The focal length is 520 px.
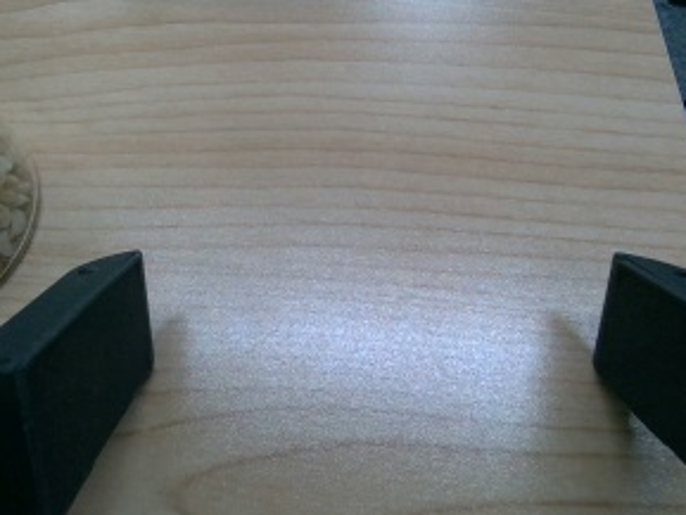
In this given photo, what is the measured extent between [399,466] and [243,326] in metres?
0.039

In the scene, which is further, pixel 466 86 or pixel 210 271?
pixel 466 86

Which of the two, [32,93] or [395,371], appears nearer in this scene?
[395,371]

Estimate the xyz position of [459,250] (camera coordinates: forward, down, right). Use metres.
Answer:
(0.112, -0.002, 0.025)

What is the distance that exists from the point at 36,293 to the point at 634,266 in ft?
0.367

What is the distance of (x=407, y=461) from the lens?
3.64 inches

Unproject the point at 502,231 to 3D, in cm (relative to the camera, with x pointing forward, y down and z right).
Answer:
(11.4, -0.6, 3.5)

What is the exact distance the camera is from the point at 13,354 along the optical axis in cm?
5.8

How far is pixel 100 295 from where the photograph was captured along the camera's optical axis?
0.071 meters

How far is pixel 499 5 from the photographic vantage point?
149 millimetres

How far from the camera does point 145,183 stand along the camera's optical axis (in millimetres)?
118

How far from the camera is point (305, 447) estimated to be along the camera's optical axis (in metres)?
0.093

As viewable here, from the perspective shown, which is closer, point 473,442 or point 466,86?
point 473,442

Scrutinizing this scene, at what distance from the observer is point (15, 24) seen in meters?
0.141

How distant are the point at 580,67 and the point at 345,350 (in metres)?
0.100

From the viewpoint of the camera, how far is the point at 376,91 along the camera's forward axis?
0.132 m

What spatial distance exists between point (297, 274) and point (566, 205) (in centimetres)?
6.3

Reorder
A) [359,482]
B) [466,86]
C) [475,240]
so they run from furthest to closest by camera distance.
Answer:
[466,86], [475,240], [359,482]

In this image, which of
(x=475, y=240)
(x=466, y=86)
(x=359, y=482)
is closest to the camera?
(x=359, y=482)

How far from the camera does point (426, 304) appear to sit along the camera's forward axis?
106mm

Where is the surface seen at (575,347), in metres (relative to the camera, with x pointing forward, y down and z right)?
(0.103, 0.018, 0.046)

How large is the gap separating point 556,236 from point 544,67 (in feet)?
0.170

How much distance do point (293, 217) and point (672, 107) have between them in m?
0.101
